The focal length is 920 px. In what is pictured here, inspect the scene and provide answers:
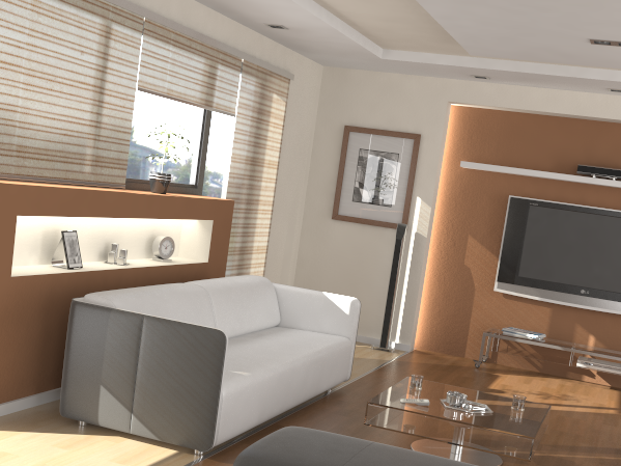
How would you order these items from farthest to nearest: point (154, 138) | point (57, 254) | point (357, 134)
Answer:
point (357, 134), point (154, 138), point (57, 254)

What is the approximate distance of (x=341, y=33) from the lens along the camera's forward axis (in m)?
6.79

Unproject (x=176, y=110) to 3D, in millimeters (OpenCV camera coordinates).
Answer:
(-972, -886, 6796)

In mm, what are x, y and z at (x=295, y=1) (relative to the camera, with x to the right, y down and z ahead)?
(-89, -1444, 5880)

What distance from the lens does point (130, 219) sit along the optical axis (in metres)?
6.21

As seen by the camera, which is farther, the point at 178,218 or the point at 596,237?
the point at 596,237

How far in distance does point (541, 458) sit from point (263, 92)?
3728 mm

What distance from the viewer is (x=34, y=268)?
5.18 meters

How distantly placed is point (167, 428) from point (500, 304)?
4.66 meters

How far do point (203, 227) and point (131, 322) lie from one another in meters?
2.32

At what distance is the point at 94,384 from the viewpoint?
465cm

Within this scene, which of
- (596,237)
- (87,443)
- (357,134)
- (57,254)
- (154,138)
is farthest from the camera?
(357,134)

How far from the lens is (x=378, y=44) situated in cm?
753

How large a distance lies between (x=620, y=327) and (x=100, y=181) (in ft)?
16.0

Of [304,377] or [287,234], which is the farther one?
[287,234]

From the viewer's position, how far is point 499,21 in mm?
5513

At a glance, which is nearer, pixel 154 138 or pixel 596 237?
pixel 154 138

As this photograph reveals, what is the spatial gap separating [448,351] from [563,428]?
2.46 metres

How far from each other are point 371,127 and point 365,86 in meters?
0.38

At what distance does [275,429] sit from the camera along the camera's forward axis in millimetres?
5213

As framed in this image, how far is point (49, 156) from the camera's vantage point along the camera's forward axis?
16.5 feet

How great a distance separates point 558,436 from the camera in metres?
5.95

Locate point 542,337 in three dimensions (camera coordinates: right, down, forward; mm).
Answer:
(2074, 934, 8117)
